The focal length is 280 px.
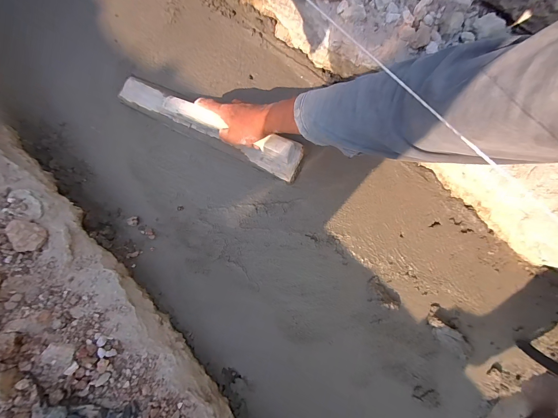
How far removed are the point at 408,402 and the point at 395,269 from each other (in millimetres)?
208

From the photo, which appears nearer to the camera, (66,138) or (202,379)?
(202,379)

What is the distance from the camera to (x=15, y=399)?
31.9cm

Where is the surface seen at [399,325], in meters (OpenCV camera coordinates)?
(0.204, 0.196, 0.469)

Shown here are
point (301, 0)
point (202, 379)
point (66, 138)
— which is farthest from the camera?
point (66, 138)

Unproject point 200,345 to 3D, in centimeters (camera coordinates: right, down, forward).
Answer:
(-13.1, 22.9, 46.6)

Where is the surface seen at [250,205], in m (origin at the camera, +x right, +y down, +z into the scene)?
(-0.054, -0.006, 0.520)

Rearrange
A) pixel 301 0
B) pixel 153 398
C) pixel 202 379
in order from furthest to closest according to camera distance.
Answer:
pixel 301 0 > pixel 202 379 > pixel 153 398

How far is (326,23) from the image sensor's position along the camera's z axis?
475mm

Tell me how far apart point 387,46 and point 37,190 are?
0.603 metres

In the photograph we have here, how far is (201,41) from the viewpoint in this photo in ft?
1.905

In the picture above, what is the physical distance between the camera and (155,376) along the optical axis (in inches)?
15.33

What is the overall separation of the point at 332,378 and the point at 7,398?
0.427 meters

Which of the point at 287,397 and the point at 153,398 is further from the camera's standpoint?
the point at 287,397

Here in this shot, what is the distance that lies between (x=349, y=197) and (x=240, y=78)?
328 millimetres

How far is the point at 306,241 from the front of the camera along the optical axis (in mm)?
505

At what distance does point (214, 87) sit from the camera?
564mm

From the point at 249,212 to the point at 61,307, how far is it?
309mm

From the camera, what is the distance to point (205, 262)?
496 mm

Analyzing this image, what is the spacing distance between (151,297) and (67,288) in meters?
0.119

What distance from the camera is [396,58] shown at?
450 mm

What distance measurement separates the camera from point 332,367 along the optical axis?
462 millimetres

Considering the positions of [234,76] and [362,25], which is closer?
[362,25]
